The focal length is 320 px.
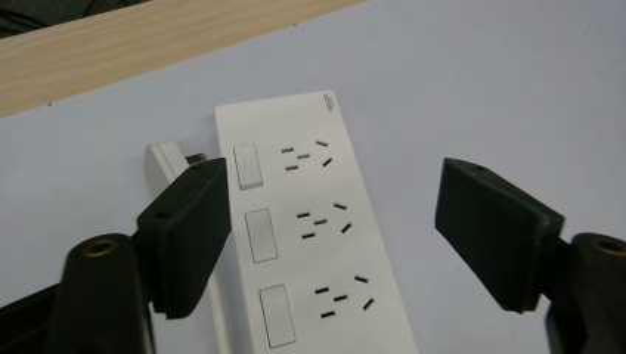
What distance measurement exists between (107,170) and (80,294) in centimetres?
18.6

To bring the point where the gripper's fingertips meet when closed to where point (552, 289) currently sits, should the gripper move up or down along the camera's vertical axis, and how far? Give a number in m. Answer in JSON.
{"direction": "down", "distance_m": 0.023}

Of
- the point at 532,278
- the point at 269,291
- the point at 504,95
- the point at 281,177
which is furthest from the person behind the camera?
the point at 504,95

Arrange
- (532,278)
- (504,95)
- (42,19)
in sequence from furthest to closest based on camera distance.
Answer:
(42,19)
(504,95)
(532,278)

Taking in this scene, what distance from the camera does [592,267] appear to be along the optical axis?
0.204ft

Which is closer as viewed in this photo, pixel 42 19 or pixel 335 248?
pixel 335 248

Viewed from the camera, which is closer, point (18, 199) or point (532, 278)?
point (532, 278)

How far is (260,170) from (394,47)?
174 millimetres

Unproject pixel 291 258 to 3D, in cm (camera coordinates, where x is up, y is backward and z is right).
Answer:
(-4.6, -18.1, -1.2)

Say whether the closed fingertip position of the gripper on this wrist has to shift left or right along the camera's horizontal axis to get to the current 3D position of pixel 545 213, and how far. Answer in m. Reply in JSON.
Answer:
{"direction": "right", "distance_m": 0.043}

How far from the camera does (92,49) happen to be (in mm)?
273

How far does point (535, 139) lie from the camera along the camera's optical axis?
260 millimetres

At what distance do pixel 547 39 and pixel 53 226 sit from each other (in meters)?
0.434

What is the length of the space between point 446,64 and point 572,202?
0.149 meters

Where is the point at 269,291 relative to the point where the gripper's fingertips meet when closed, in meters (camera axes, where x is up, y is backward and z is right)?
(-0.060, -0.061, -0.033)

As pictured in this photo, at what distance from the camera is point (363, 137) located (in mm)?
244

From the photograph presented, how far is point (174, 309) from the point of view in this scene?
7.4cm

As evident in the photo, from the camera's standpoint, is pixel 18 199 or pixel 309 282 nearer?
pixel 309 282

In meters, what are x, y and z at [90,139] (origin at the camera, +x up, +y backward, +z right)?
(0.026, -0.222, -0.155)

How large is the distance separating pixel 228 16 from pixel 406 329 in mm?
301

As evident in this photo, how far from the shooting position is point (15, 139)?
8.50 inches

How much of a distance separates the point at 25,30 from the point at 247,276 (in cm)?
125.4

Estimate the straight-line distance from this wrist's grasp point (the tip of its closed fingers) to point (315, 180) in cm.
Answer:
9.0

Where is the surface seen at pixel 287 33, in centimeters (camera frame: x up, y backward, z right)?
(12.5, -27.8, -2.3)

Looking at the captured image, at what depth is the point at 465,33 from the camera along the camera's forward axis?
29.9 cm

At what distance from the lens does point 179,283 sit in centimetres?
7.3

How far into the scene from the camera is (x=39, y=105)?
24.8 cm
